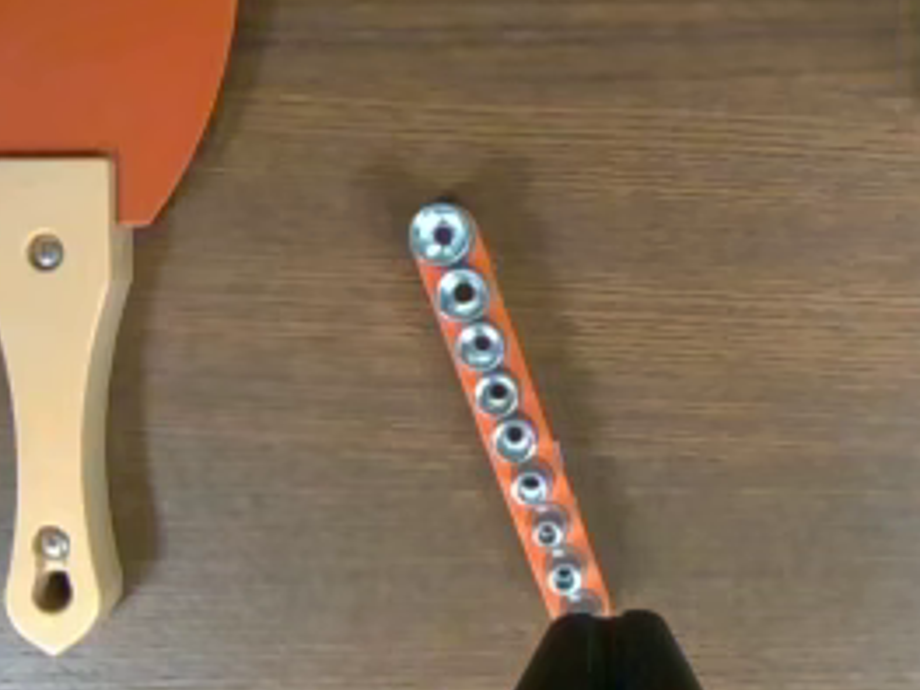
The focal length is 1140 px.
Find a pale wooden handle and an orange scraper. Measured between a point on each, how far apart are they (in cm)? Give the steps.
Pale wooden handle: pixel (50, 236), depth ≈ 29.3 cm
Orange scraper: pixel (43, 54), depth ≈ 29.4 cm
Difference across the image ≈ 4.7 cm
Depth difference = 29.4 - 29.3 = 0.1 cm
Straight-line distance = √(difference across the image² + depth difference²) = √(4.7² + 0.1²) = 4.7 cm
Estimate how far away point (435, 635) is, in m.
0.313
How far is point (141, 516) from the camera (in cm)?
31.0
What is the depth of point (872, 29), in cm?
31.4
